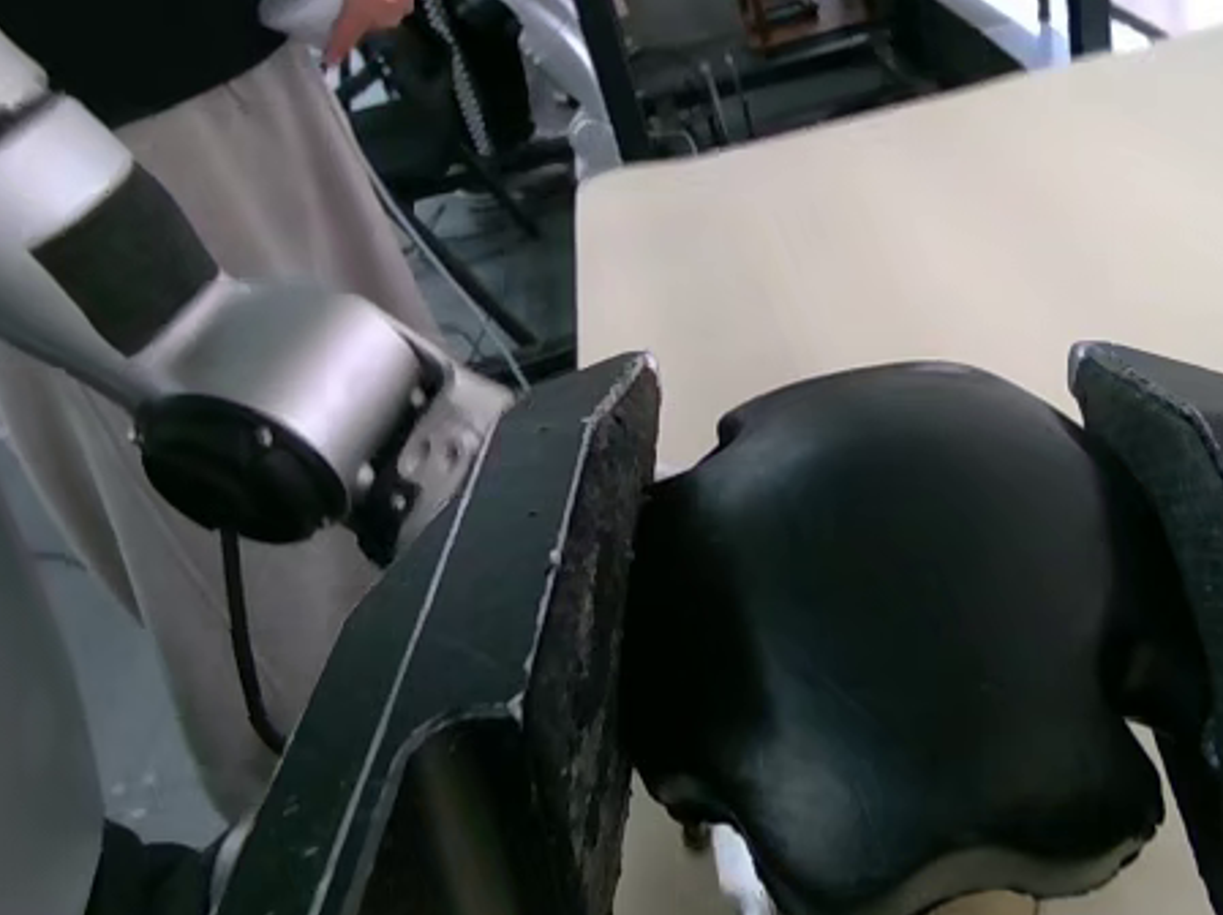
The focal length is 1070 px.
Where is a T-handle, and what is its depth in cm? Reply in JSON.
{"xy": [886, 660], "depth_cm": 7.0}
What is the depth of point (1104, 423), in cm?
9.0
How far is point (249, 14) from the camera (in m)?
0.78
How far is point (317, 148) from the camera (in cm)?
84.2
